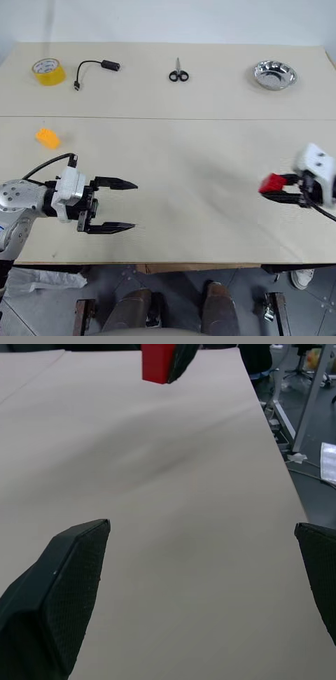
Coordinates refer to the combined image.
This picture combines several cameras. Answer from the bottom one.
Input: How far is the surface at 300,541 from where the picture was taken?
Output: 9.7 cm
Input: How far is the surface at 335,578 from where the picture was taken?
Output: 7.4 cm
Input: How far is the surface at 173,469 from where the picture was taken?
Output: 28.6 cm
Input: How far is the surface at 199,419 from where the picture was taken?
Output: 37.4 cm
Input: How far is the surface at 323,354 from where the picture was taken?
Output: 113.4 cm
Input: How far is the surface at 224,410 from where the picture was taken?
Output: 39.0 cm
